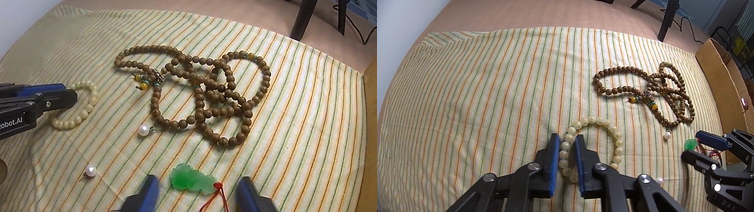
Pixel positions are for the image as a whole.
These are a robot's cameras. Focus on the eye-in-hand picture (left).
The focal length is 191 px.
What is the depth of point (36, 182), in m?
0.125
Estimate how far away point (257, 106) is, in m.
0.147
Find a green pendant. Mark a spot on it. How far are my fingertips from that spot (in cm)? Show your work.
Where the fingertips would meet: at (197, 182), depth ≈ 12.9 cm
Green pendant: at (192, 180), depth ≈ 12.2 cm
Ahead = object depth - fingertip depth = 12.2 - 12.9 = -0.7 cm
Right of the fingertips ≈ -0.3 cm
Down from the fingertips ≈ -0.4 cm
Distance = √(ahead² + right² + down²) = √((-0.7)² + (-0.3)² + (-0.4)²) = 0.9 cm
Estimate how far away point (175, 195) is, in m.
0.119
